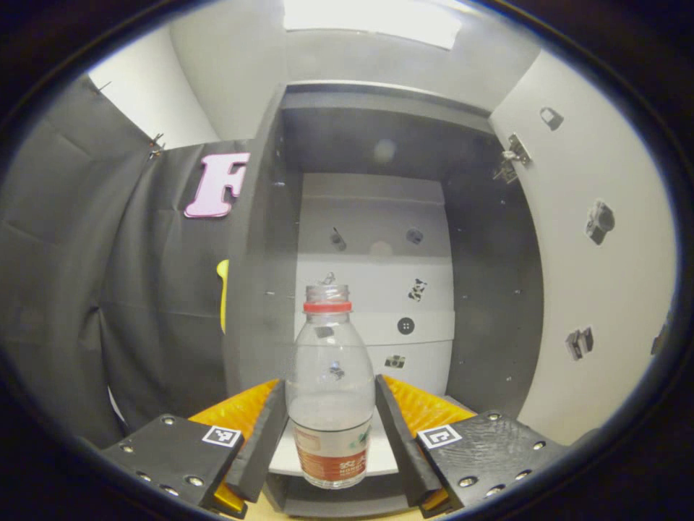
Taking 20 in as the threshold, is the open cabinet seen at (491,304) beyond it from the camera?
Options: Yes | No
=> No
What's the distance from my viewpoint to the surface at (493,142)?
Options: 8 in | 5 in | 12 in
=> 12 in
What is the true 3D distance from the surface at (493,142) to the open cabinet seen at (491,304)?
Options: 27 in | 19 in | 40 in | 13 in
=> 13 in
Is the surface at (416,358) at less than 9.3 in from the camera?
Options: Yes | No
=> No
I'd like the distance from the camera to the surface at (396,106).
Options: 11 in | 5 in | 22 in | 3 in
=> 11 in
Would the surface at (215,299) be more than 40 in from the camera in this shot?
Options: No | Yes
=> No
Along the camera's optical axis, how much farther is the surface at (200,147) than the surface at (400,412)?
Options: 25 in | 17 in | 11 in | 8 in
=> 25 in
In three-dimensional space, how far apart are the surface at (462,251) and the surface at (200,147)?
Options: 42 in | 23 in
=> 42 in
